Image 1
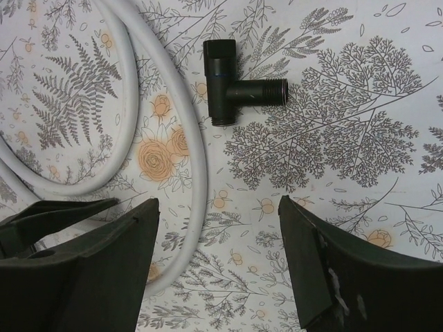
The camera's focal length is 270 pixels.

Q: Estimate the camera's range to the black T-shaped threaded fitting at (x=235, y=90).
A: 20.4 cm
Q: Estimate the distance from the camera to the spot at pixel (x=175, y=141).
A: 26.0 cm
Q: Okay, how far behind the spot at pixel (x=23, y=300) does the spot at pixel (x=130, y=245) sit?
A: 5.0 cm
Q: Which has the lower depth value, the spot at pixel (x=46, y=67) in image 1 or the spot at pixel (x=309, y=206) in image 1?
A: the spot at pixel (x=309, y=206) in image 1
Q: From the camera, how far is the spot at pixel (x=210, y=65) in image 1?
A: 20.2 cm
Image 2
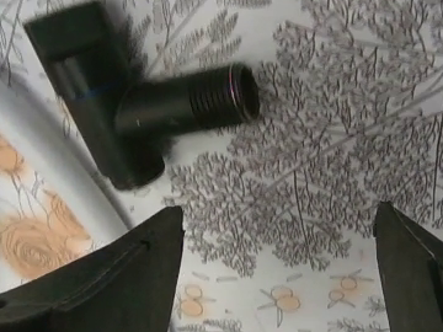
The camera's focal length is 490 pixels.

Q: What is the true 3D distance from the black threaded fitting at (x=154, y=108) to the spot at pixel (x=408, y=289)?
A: 9.4 cm
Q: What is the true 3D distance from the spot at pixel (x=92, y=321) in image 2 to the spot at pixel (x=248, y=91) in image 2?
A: 9.0 cm
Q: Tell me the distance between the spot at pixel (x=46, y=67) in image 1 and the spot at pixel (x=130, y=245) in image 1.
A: 27.9 cm
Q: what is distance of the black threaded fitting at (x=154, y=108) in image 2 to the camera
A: 15.8 cm
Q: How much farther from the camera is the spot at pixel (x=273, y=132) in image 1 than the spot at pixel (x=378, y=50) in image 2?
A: 7.8 cm
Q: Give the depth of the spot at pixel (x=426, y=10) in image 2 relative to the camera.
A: 13.6 cm
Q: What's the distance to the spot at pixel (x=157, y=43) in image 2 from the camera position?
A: 16.8 cm
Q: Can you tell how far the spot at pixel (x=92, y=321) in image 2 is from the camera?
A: 8.5 cm
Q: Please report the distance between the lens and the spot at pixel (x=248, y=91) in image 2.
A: 15.4 cm
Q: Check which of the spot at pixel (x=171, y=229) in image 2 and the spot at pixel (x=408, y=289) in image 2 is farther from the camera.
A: the spot at pixel (x=171, y=229) in image 2
